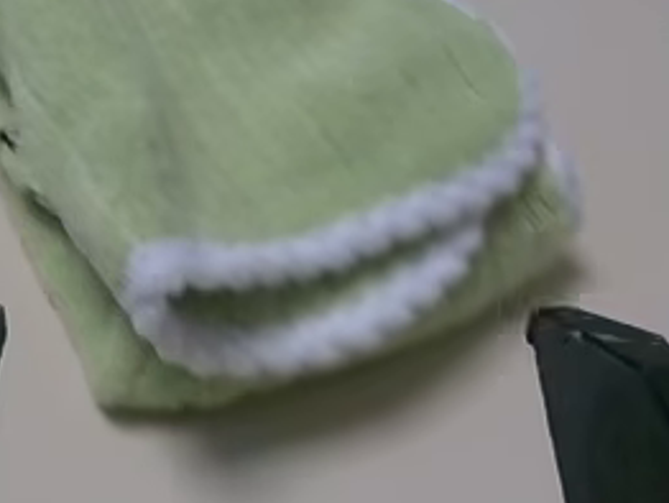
is the camera less than 10 cm away from point 496,202
(Y/N)
Answer: N
Please tell me the depth of point 483,453 as seen from the camera. (in cm) Reply in plain English.
Answer: From where the picture was taken, point 483,453 is about 21.5 cm away.
How far does point 519,376 lie from the point of view of this shot in cm? Reply in plain English.
Answer: Point 519,376 is at a depth of 23.3 cm.
Estimate the camera's range to point 473,169. (in cm) Reply in plain English.
Answer: The distance between the lens and point 473,169 is 23.3 cm.
For this image, determine the depth of point 522,368. (in cm) Reply in plain English.
Answer: The picture puts point 522,368 at a depth of 23.5 cm.
